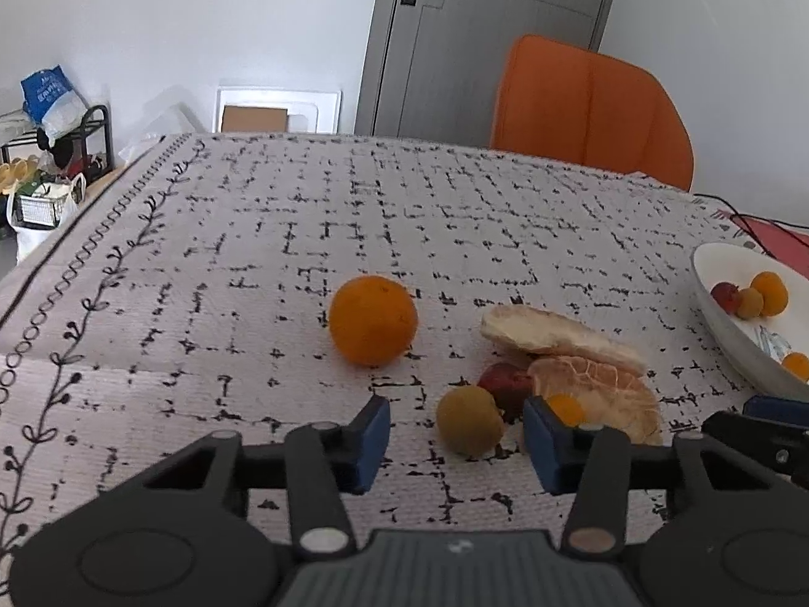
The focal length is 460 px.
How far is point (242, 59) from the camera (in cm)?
133.4
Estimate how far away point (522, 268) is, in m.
0.302
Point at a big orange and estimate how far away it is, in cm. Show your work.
Location: (373, 319)
Edge pixels: (358, 277), (387, 365)
Span in pixels = √((387 - 358)² + (365 - 277)²) = 93 px
True span ≈ 4.1 cm
Distance from the camera = focal length × true span / span in pixels = 460 × 4.1 / 93 = 20.3 cm
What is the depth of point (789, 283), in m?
0.343
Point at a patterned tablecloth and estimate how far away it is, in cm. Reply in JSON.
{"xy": [267, 269], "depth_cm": 24.4}
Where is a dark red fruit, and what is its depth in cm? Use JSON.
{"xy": [506, 383], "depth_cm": 19.3}
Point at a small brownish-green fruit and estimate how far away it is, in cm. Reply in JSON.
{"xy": [469, 420], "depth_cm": 17.0}
